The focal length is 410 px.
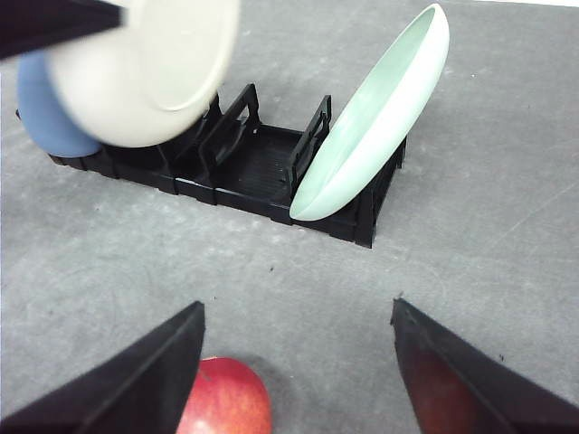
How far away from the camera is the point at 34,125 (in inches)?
15.12

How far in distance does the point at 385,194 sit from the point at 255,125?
16.9cm

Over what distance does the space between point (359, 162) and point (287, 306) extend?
0.149 metres

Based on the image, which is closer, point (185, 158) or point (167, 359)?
point (167, 359)

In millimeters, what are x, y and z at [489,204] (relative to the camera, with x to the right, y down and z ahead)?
(181, -11, 387)

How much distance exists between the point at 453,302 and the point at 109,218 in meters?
0.348

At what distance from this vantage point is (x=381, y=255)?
0.368 metres

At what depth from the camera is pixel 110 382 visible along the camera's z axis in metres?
0.079

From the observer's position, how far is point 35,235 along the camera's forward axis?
43.2 cm

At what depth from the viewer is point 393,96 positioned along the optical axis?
251 millimetres

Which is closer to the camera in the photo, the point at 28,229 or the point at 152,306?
the point at 152,306

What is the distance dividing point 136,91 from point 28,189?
0.289m

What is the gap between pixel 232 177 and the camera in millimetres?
446

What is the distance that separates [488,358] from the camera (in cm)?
9.0

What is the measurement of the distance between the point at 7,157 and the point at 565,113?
0.664m

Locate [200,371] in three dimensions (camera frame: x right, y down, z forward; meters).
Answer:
(-0.061, 0.097, 0.257)

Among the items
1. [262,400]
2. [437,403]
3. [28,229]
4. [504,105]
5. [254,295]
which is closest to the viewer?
[437,403]

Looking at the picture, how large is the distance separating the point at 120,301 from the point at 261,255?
0.435 ft

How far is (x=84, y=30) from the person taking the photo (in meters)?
0.228

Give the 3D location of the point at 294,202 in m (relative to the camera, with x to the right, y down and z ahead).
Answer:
(-0.003, -0.012, 0.382)

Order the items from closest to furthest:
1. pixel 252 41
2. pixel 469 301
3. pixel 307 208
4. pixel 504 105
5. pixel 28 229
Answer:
1. pixel 307 208
2. pixel 469 301
3. pixel 28 229
4. pixel 504 105
5. pixel 252 41

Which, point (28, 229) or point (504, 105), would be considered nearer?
point (28, 229)

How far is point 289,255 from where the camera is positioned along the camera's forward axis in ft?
1.248
